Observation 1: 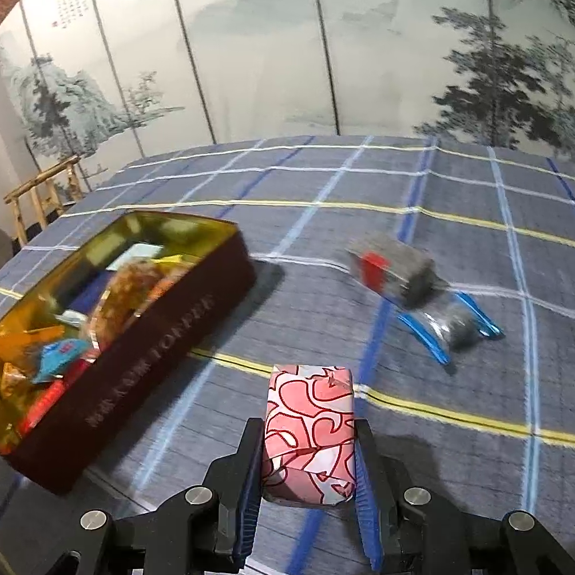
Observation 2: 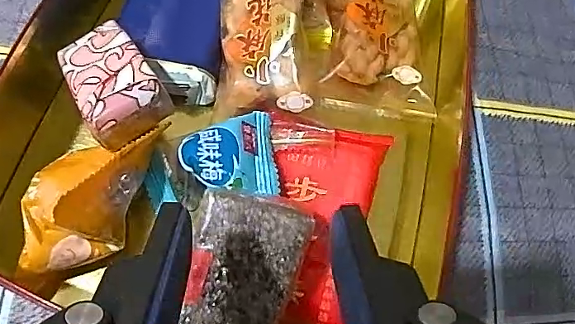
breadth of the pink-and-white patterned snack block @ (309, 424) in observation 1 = 2.9 centimeters
